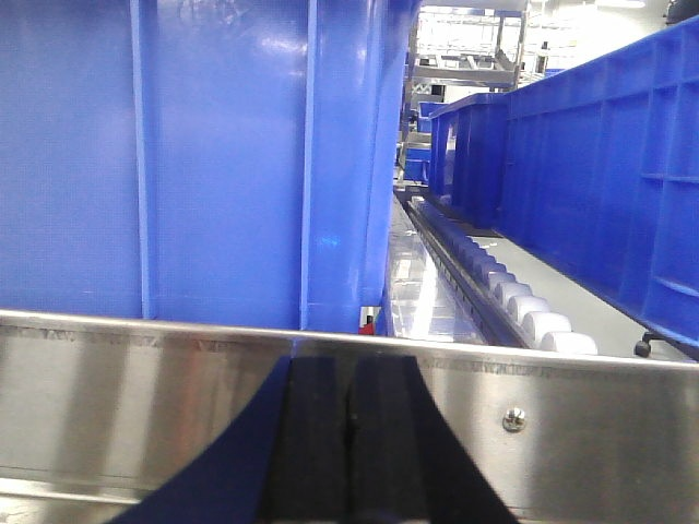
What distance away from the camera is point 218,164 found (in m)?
0.211

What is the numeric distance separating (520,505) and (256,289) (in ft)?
0.464

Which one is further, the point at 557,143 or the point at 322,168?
the point at 557,143

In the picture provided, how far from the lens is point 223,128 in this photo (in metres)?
0.204

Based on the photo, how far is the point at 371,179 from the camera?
0.239 meters

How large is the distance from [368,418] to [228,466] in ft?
0.078

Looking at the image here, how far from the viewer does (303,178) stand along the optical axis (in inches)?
8.40

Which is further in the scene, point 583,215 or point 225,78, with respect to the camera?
point 583,215

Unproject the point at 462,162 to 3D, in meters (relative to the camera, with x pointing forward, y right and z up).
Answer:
(0.854, 0.202, 0.120)

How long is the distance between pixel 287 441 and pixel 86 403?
184 mm

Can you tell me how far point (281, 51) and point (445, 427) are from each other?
6.87 inches

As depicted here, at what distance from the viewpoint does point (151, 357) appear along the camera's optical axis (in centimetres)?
23.9

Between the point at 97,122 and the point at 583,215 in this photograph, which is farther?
the point at 583,215

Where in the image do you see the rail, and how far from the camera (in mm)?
(132, 394), 234 mm

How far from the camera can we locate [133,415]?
0.232 m

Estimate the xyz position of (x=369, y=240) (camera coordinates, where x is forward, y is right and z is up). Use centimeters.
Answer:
(24.4, 1.6, -0.1)

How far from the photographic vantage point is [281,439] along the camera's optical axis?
0.083 metres

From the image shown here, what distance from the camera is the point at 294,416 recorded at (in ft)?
0.292
